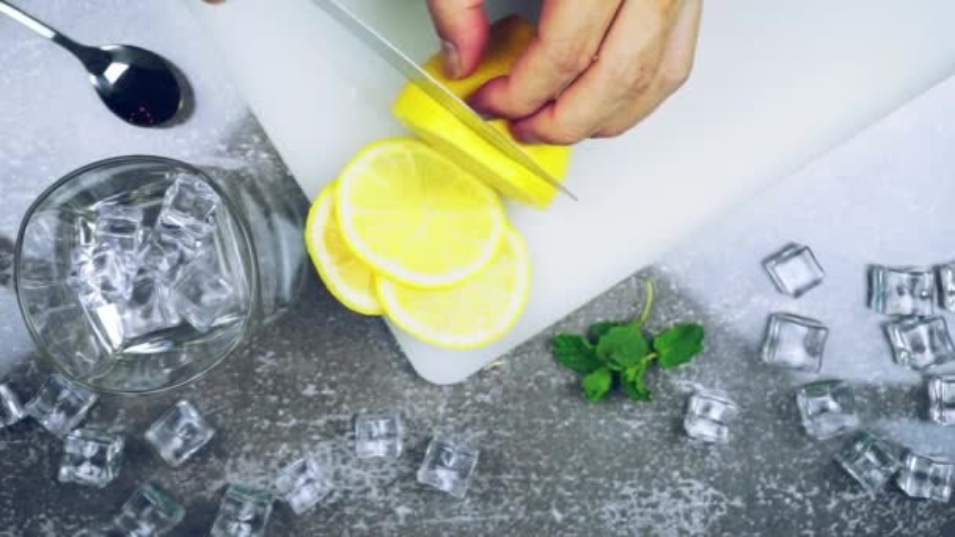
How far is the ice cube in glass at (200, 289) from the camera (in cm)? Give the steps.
Endpoints: (203, 254), (203, 333)
Physical size ≈ 2.8 cm
Size in the image = 333 - 254 = 79 px
Focal length ≈ 1350 px
Depth = focal length * physical size / size in the image = 1350 * 2.8 / 79 = 47.8 cm
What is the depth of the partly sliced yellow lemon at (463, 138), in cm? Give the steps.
Endpoints: (403, 87), (557, 192)
Physical size ≈ 6.4 cm
Size in the image = sqrt((557 - 403)^2 + (192 - 87)^2) = 186 px
Depth = focal length * physical size / size in the image = 1350 * 6.4 / 186 = 46.5 cm
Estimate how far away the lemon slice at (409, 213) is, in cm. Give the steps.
Endpoints: (342, 169), (485, 265)
Physical size ≈ 6.1 cm
Size in the image = sqrt((485 - 342)^2 + (265 - 169)^2) = 172 px
Depth = focal length * physical size / size in the image = 1350 * 6.1 / 172 = 47.9 cm
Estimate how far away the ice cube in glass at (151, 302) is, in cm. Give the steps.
Endpoints: (139, 275), (154, 332)
Physical size ≈ 2.1 cm
Size in the image = sqrt((154 - 139)^2 + (332 - 275)^2) = 59 px
Depth = focal length * physical size / size in the image = 1350 * 2.1 / 59 = 48.1 cm
